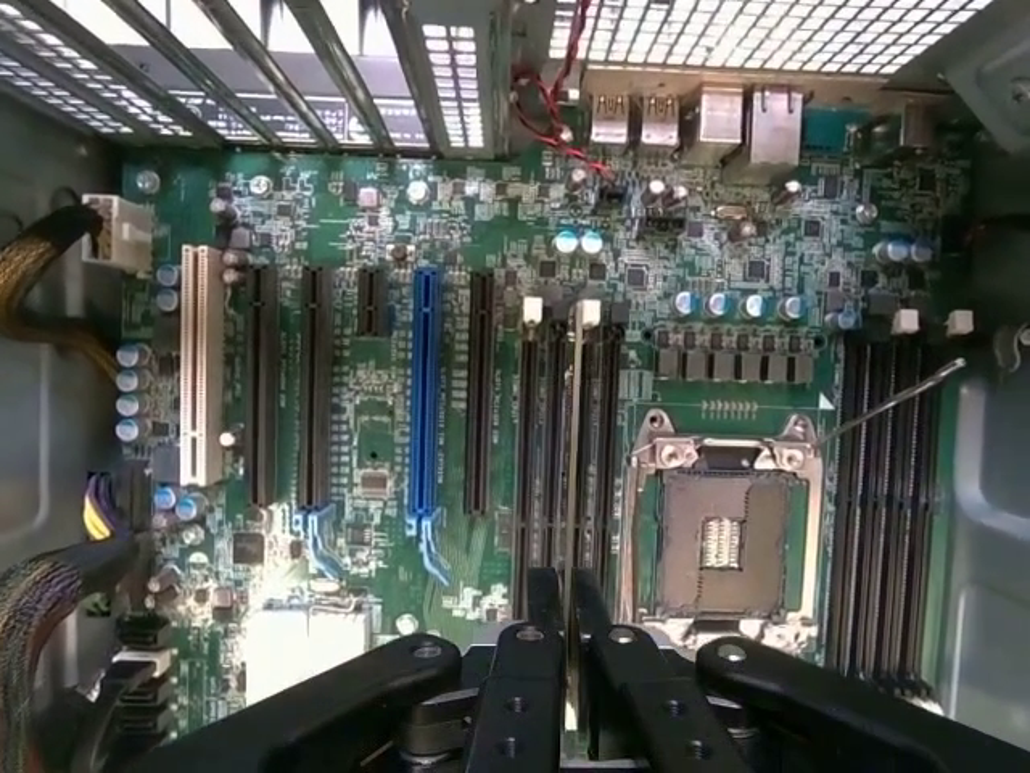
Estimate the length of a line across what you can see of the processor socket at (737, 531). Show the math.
True size ≈ 7.7 cm
Edge pixels: (621, 527), (818, 534)
Size in pixels = √((818 − 621)² + (534 − 527)²) = 197 px
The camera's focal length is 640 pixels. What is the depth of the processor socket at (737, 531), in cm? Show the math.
Depth = focal length × true size ÷ size in pixels = 640 × 7.7 ÷ 197 = 25.0 cm
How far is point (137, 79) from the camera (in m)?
0.176
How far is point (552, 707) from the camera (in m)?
0.085
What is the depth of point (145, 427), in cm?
23.4
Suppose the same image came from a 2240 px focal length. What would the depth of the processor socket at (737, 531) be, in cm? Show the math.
Depth = focal length × true size ÷ size in pixels = 2240 × 7.7 ÷ 197 = 87.6 cm
